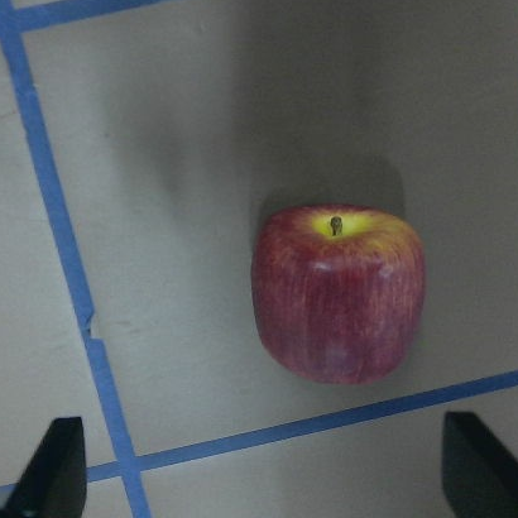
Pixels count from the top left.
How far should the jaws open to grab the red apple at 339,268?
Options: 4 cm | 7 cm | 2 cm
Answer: 7 cm
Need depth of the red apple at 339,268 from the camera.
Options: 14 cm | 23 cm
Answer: 23 cm
